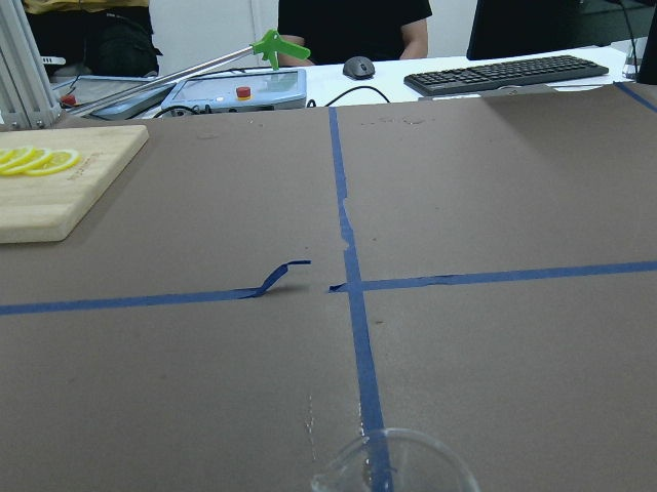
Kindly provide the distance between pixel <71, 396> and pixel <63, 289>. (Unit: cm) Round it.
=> 11 centimeters
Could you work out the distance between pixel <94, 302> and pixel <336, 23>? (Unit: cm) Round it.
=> 147 centimeters
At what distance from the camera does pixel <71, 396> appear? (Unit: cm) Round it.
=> 26 centimeters
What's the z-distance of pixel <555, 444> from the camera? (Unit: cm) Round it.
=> 22 centimeters
